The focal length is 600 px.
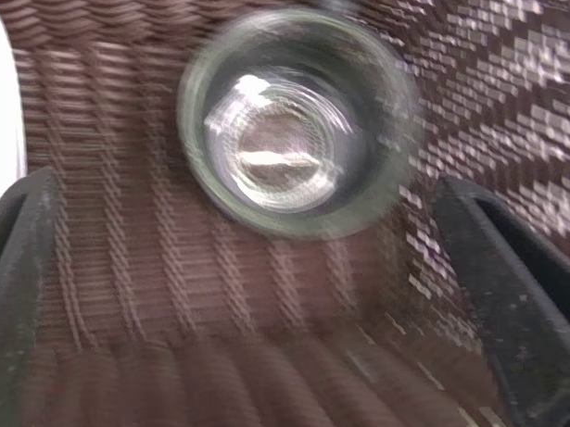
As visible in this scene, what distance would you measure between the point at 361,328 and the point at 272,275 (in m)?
0.04

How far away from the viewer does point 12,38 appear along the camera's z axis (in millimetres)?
235

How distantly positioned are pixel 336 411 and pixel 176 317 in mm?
80

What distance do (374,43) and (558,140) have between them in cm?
9.1

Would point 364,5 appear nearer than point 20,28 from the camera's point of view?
No

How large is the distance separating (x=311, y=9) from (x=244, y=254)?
10.6 centimetres

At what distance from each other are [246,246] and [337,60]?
0.09 m

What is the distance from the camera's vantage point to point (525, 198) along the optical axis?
0.670 ft

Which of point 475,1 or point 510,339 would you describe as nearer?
point 510,339

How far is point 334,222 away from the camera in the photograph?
252 millimetres

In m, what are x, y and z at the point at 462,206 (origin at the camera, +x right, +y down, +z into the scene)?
(0.032, -0.001, 0.116)

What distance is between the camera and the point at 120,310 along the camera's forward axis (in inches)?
9.22

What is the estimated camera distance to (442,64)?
0.24 m

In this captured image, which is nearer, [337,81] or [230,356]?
[230,356]

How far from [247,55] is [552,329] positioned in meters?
0.19

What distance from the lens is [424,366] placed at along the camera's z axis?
21.6 centimetres

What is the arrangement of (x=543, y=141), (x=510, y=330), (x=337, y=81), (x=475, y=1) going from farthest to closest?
(x=337, y=81), (x=475, y=1), (x=543, y=141), (x=510, y=330)

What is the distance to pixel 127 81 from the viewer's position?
248 mm

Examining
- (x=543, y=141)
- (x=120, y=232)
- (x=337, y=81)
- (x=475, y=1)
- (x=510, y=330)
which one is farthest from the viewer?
(x=337, y=81)

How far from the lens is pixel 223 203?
244 mm

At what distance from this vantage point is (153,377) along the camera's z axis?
0.21 m

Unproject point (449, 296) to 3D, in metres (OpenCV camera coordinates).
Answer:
(0.061, 0.032, 0.238)

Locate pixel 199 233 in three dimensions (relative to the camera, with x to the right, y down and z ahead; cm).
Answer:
(-3.6, 0.8, 24.5)
